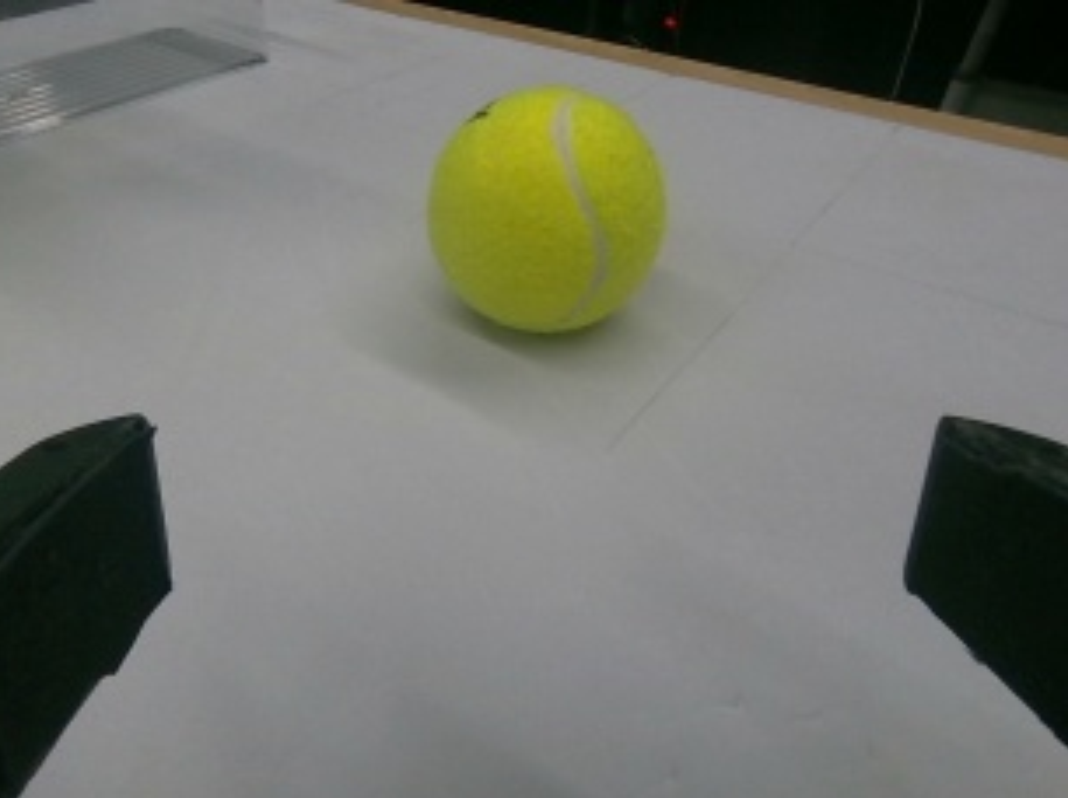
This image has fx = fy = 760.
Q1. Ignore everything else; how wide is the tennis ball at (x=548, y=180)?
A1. 2.4 inches.

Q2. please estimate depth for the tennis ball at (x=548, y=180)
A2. 7.2 inches.

